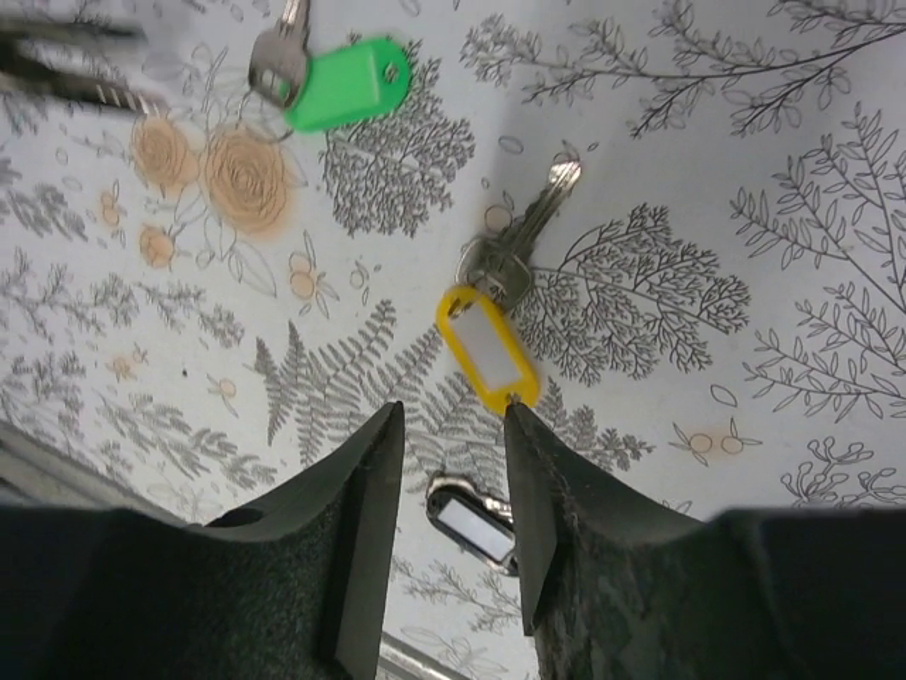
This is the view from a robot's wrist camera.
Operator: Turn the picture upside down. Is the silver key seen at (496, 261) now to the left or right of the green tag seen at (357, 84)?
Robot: left
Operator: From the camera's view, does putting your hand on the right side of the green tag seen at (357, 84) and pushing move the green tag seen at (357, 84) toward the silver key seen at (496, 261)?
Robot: no
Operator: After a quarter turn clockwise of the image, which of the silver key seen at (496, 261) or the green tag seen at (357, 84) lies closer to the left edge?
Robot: the silver key
